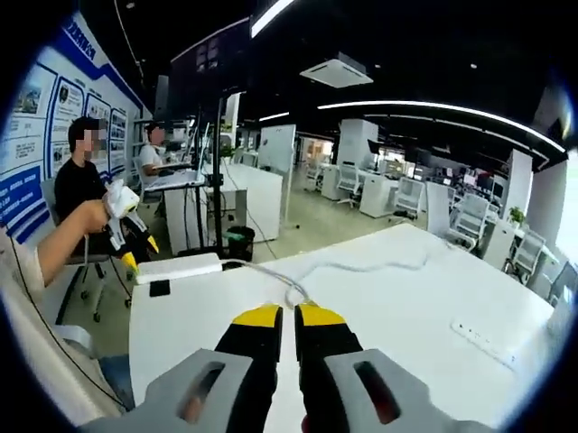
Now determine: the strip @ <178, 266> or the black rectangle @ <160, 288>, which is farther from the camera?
Looks like the strip.
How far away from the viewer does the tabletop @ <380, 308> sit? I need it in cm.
Estimated at 34.3 cm.
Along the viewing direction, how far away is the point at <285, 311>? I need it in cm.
Maybe 33.0 cm.
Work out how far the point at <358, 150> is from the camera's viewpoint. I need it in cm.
Somewhere near 502.0 cm.
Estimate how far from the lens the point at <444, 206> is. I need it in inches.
Maybe 42.2 in.
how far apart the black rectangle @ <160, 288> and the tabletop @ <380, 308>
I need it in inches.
Around 18.8 in, point to point.
